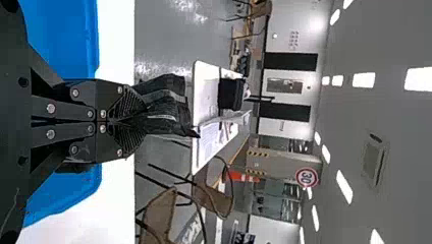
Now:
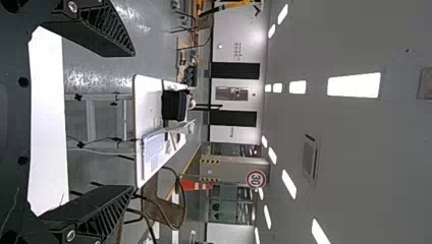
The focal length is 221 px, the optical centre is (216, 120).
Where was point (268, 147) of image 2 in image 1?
[321, 145]
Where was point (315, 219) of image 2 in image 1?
[375, 230]
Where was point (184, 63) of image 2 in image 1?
[238, 53]
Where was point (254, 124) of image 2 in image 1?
[307, 119]
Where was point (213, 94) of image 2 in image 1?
[264, 85]
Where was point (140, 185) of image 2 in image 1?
[194, 172]
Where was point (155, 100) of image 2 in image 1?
[212, 88]
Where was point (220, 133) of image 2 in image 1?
[269, 126]
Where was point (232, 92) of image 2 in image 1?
[285, 83]
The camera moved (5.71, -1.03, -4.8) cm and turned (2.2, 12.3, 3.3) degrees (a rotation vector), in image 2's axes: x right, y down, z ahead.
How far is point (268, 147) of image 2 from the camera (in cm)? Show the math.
In image 1: (321, 145)
Lens distortion: small
Without the rotation = (321, 145) rotated by (-2.2, -12.3, -3.3) degrees = (269, 147)
Shift in x = 269 − 268 = 1 px, too small to triangulate
Depth ≈ 813.0 cm
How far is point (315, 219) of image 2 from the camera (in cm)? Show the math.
In image 1: (375, 230)
Lens distortion: small
Without the rotation = (375, 230) rotated by (-2.2, -12.3, -3.3) degrees = (319, 220)
Shift in x = 319 − 315 = 4 px, too small to triangulate
Depth ≈ 376.8 cm
